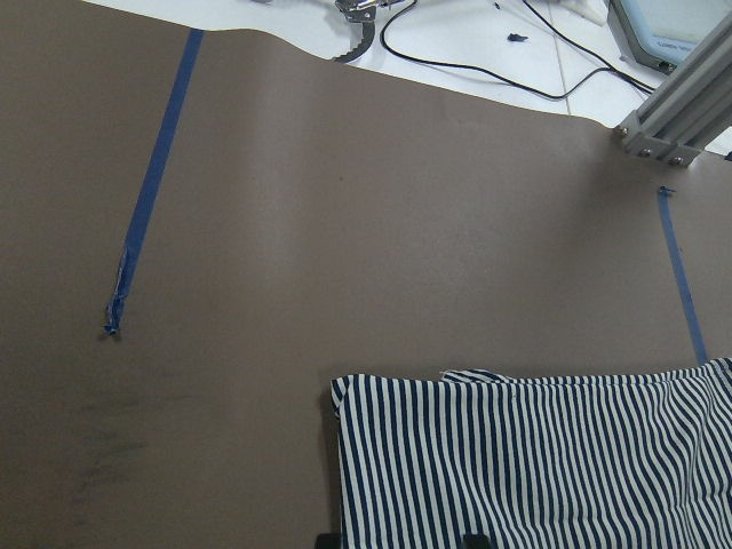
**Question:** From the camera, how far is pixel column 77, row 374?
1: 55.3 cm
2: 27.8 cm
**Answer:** 2

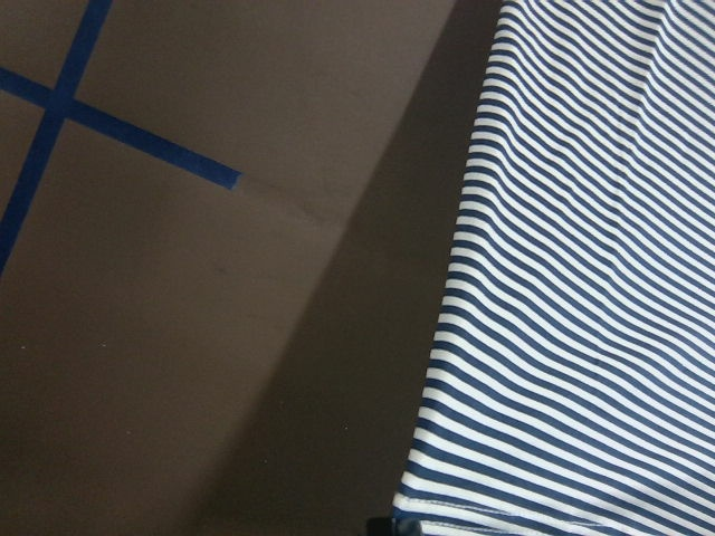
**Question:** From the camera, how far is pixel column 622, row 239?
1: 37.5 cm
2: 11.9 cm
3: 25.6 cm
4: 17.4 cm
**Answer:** 3

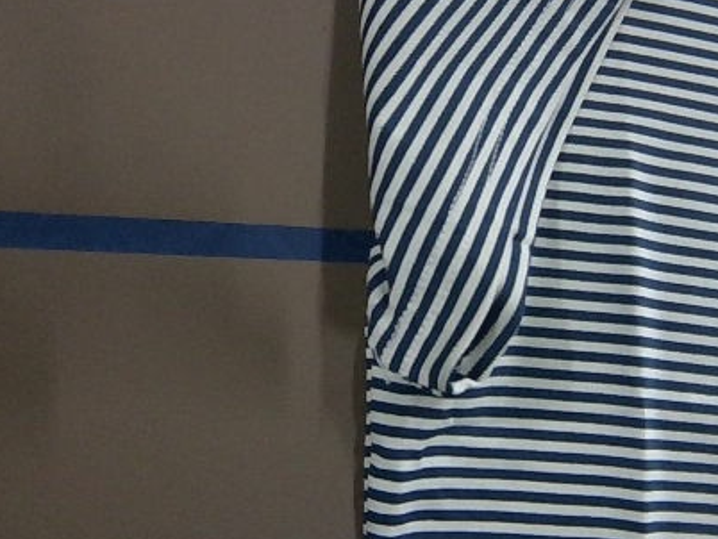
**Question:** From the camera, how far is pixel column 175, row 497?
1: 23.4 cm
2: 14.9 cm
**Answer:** 1

